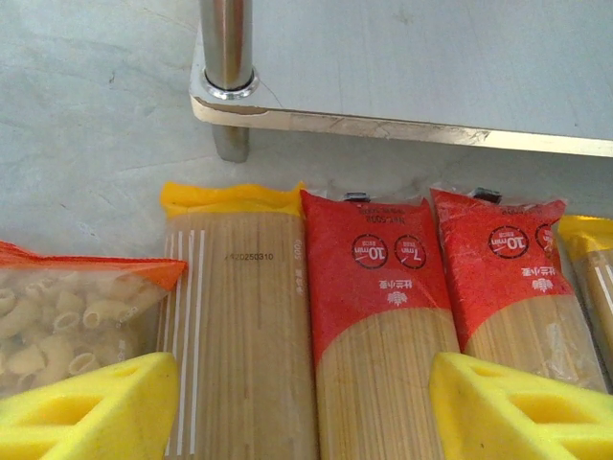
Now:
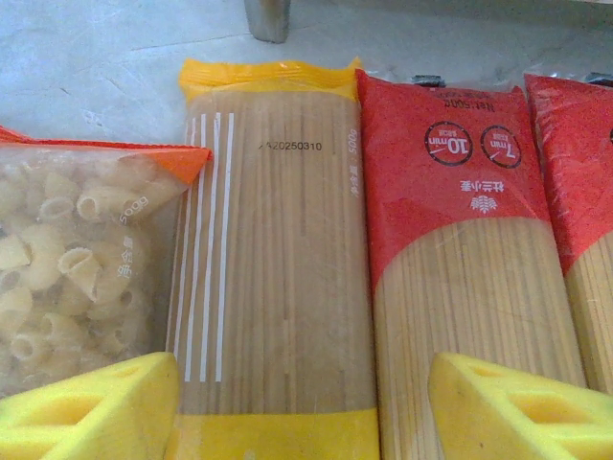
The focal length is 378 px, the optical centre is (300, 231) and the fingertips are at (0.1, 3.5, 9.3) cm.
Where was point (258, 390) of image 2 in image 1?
[224, 459]
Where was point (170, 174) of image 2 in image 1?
[154, 285]
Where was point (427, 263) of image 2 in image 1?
[355, 347]
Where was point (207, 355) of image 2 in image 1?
[183, 432]
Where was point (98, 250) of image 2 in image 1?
[99, 354]
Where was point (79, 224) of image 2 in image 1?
[84, 333]
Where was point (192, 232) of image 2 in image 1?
[171, 329]
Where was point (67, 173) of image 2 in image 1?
[74, 291]
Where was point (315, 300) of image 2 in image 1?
[269, 381]
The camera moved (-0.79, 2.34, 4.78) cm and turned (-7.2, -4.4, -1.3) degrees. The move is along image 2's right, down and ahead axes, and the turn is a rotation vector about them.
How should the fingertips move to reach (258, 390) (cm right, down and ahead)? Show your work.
In image 1: (224, 459)
Lens distortion: small
Corrected for the turn = (224, 459) rotated by (7.2, 4.4, 1.3) degrees = (253, 395)
Parallax in x = 253 - 258 = -5 px, too small to triangulate
Depth by eye ~ 13.0 cm
Right of the camera = (x - centre x) * depth / focal length = (258 - 300) * 13.0 / 378 = -1.4 cm
Down from the camera = (y - centre y) * depth / focal length = (390 - 231) * 13.0 / 378 = 5.5 cm
From the fingertips = (right, down, depth) - fingertips = (-1.4, 5.5, 13.0) - (0.1, 3.5, 9.3) = (-1.5, 2.0, 3.7) cm
Between the fingers? no
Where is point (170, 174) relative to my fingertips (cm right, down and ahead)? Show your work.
In image 1: (154, 285)
Lens distortion: small
Corrected for the turn = (154, 285) rotated by (7.2, 4.4, 1.3) degrees = (187, 233)
Parallax in y = 233 - 174 = 59 px
Pixels from centre = 233 - 231 = 2 px
Depth = (focal length * move down - pixels from centre * move ahead) / parallax = (378 * 2.34 - 2 * 4.78) / 59 = (884.52 - 9.56) / 59 = 874.96 / 59 = 14.8 cm
Right of the camera = (x - centre x) * depth / focal length = (170 - 300) * 14.8 / 378 = -5.1 cm
Down from the camera = (y - centre y) * depth / focal length = (174 - 231) * 14.8 / 378 = -2.2 cm
From the fingertips = (right, down, depth) - fingertips = (-5.1, -2.2, 14.8) - (0.1, 3.5, 9.3) = (-5.2, -5.7, 5.5) cm
Between the fingers? no
